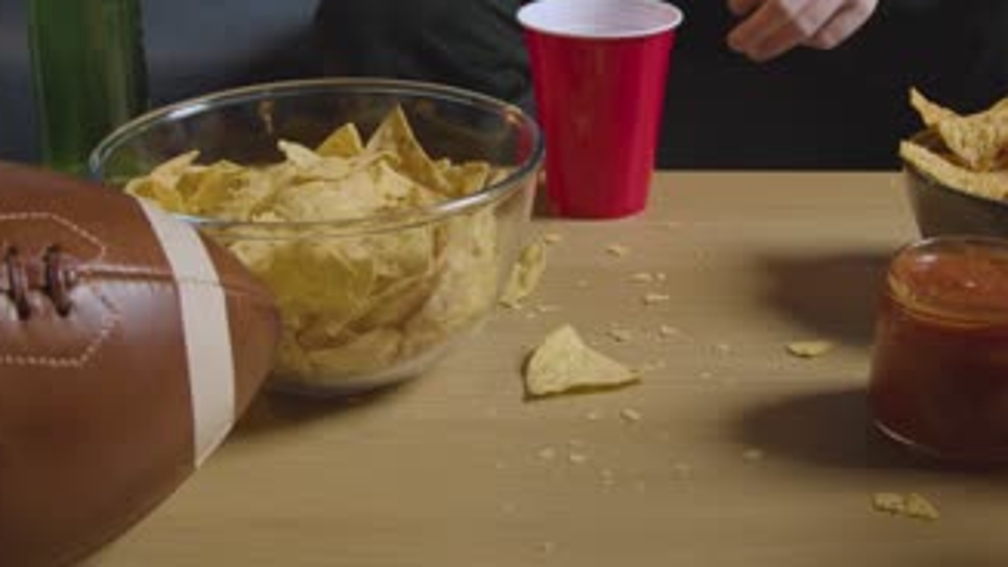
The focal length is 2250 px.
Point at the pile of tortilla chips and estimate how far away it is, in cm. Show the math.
Position in the image: (356, 263)
Edge pixels: (134, 180), (494, 300)
Apparent size = √((494 - 134)² + (300 - 180)²) = 379 px
Physical size ≈ 17.5 cm
Depth = focal length × physical size / apparent size = 2250 × 17.5 / 379 = 103.9 cm
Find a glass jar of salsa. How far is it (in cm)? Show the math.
Position in the image: (972, 349)
Edge pixels: (963, 463), (981, 238)
Apparent size = √((981 - 963)² + (463 - 238)²) = 226 px
Physical size ≈ 9.9 cm
Depth = focal length × physical size / apparent size = 2250 × 9.9 / 226 = 98.6 cm
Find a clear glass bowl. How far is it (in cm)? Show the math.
Position in the image: (356, 260)
Edge pixels: (115, 130), (504, 278)
Apparent size = √((504 - 115)² + (278 - 130)²) = 416 px
Physical size ≈ 19.2 cm
Depth = focal length × physical size / apparent size = 2250 × 19.2 / 416 = 103.8 cm
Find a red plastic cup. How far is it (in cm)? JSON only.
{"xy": [599, 97], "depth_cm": 126.0}
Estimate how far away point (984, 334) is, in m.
0.979
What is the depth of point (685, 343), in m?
1.110
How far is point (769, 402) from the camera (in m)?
1.053
